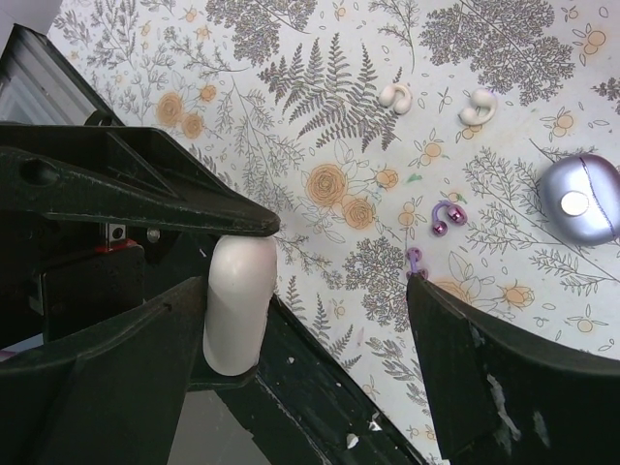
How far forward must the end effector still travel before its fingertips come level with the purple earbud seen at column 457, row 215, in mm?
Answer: ~122 millimeters
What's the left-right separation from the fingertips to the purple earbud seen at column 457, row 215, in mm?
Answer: Right by 115 millimeters
